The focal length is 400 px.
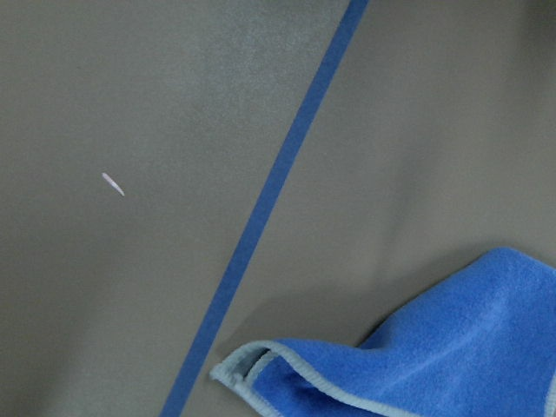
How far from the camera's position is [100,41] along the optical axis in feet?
0.679

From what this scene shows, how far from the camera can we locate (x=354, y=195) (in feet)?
0.789

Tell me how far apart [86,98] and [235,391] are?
6.57 inches

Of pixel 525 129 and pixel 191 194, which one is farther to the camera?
pixel 525 129

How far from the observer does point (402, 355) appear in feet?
0.685

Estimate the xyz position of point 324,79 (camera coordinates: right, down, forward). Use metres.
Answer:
(0.027, -0.075, 0.236)

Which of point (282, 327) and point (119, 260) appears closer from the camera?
point (119, 260)

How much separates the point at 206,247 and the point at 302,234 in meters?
0.055

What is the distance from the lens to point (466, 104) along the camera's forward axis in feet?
0.855

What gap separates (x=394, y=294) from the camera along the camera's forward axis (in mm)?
245

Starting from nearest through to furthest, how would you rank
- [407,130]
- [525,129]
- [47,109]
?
[47,109] → [407,130] → [525,129]

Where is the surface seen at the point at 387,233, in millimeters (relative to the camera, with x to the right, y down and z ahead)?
(66, 16, 245)

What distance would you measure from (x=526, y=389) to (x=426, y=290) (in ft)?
0.320

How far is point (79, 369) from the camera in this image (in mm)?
202

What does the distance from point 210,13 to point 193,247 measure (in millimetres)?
129

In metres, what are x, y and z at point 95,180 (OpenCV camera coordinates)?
(-0.094, -0.014, 0.205)

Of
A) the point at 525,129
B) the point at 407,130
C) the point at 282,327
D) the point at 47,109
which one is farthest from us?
the point at 525,129

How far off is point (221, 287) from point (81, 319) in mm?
72

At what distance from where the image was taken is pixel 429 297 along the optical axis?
0.750 ft

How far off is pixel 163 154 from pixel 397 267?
6.00 inches

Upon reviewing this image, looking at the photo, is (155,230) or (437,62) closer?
(155,230)

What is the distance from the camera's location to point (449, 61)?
0.258 m

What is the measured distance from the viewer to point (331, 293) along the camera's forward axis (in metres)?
0.235
